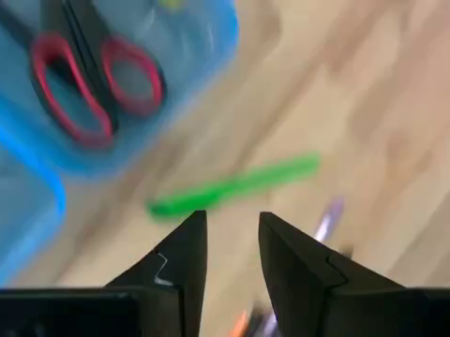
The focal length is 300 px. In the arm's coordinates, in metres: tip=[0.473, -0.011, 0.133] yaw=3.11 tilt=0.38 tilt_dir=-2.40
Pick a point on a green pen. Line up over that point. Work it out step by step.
Green pen: pixel (231, 187)
Where the gripper would land: (176, 183)
Offset right in the picture: about 0.043 m
Offset up in the picture: about -0.005 m
Picture right, in the arm's axes = (cos(yaw), sin(yaw)) = (cos(3.11), sin(3.11)) = (-1.000, 0.032)
Picture up, in the arm's axes = (-sin(yaw), cos(yaw)) = (-0.032, -1.000)
Move = offset right * picture right + offset up * picture up = 0.043 * (-1.000, 0.032) + (-0.005) * (-0.032, -1.000) = (-0.043, 0.006) m
New position = tip + move = (0.473, -0.011) + (-0.043, 0.006) = (0.430, -0.005) m
Distance to move = sqrt((-0.043)^2 + 0.006^2) = 0.043 m
Lined up before moving (within 0.02 m)? 0.043 >= 0.02, so no
